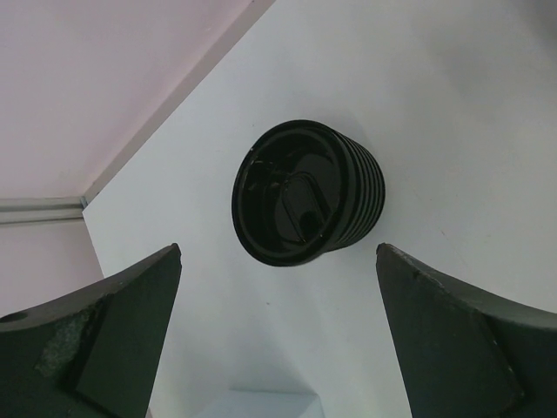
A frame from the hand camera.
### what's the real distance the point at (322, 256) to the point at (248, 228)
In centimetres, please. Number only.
9.6

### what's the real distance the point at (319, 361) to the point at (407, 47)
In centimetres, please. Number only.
26.7

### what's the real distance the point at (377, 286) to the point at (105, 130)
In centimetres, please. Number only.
36.3

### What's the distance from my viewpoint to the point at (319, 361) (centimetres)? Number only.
30.2

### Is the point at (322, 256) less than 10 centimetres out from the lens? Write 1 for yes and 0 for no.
0

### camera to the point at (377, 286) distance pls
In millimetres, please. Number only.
270

